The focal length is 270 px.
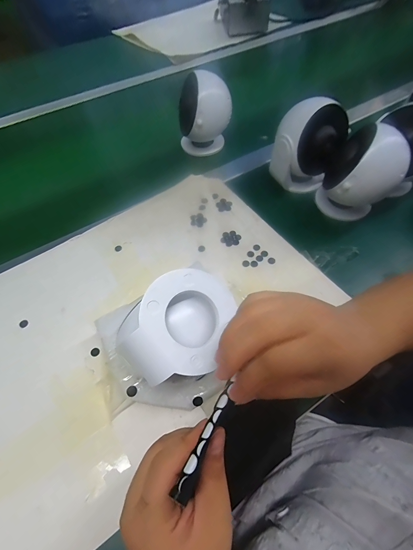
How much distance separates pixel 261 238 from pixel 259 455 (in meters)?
0.323

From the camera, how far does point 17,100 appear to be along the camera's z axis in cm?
93.6

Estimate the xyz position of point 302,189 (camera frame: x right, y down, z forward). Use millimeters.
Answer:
(161, -144, 449)

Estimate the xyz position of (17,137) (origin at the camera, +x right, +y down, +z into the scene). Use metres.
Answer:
(-0.665, -0.484, 0.937)

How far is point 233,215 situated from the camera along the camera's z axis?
430mm

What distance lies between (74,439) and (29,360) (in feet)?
0.372

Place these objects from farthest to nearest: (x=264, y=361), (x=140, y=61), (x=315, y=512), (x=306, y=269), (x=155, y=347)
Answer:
(x=140, y=61), (x=306, y=269), (x=315, y=512), (x=155, y=347), (x=264, y=361)

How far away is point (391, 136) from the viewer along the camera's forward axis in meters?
0.335

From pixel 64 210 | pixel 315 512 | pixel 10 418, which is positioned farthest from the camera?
pixel 64 210

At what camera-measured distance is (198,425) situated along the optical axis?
178mm

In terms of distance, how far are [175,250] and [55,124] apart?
3.014 ft

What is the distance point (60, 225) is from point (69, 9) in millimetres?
801

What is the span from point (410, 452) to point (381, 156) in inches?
12.72

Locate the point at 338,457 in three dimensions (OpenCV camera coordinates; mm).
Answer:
(127, 176, 256)

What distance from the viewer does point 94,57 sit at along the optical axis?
2.966ft

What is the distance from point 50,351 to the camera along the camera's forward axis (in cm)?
32.6

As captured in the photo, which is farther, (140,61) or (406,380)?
(140,61)

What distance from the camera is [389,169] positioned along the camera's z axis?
344mm

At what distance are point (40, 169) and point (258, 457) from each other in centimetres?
115.8

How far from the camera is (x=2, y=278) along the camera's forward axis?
371 millimetres

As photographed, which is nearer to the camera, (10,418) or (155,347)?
(155,347)

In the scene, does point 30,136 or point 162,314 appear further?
point 30,136

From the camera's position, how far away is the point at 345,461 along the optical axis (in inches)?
9.57
